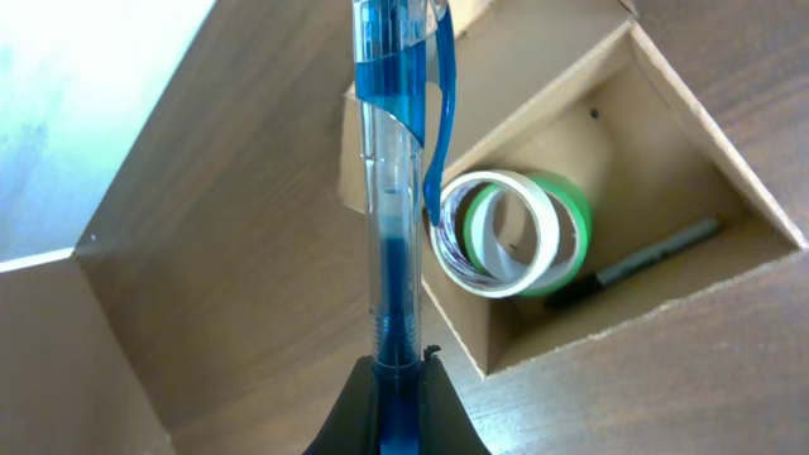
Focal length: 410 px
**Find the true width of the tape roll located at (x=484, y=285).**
9.3 cm.

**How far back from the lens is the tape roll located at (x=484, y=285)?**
30.6 cm.

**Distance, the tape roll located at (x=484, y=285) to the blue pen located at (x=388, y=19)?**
26.4 cm.

